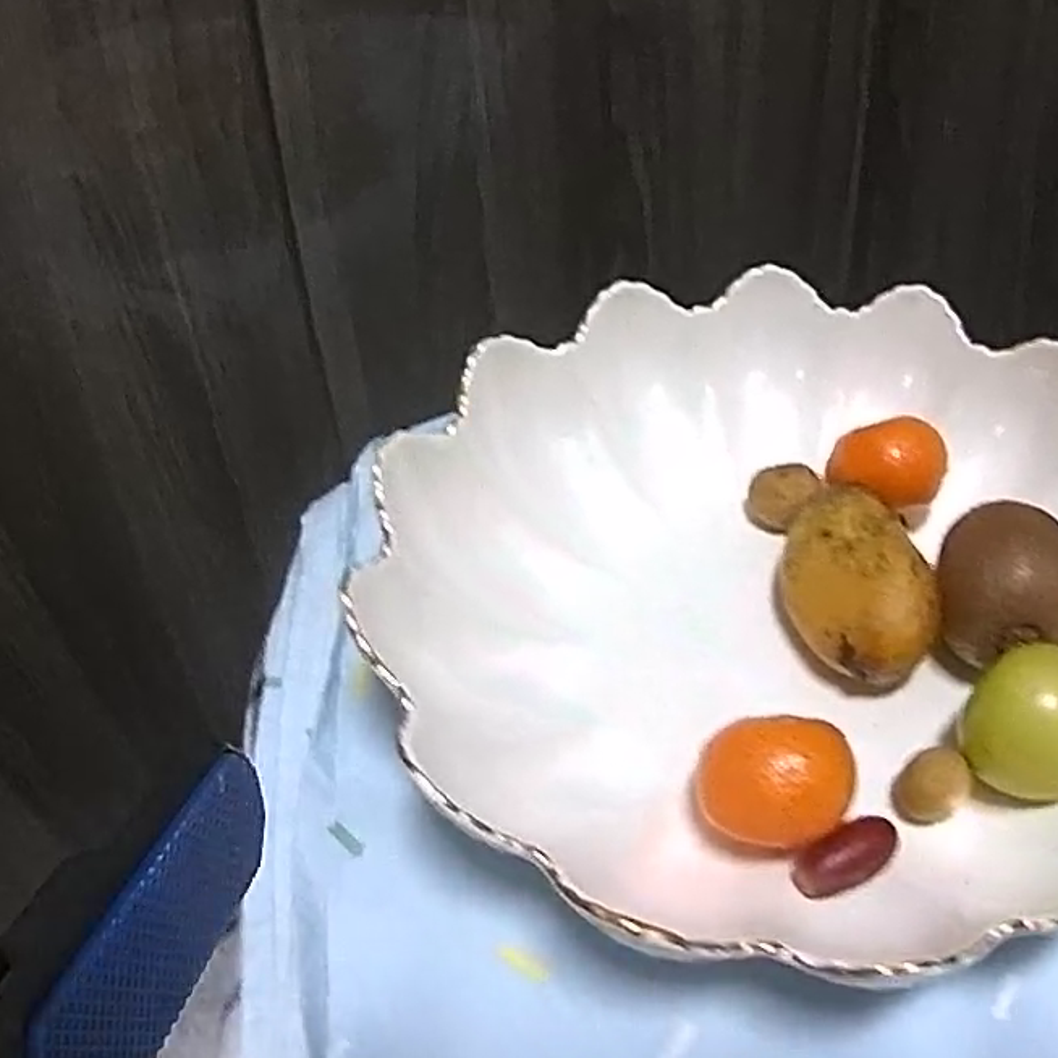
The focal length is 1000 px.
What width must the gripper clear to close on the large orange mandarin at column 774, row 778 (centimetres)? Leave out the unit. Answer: 4.5
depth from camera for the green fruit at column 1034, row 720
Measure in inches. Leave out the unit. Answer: 10.6
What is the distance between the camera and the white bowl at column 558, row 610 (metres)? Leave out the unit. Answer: 0.344
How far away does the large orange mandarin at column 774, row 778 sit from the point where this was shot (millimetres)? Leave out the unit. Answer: 258
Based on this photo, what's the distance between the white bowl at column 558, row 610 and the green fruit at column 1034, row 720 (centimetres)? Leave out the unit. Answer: 16.5
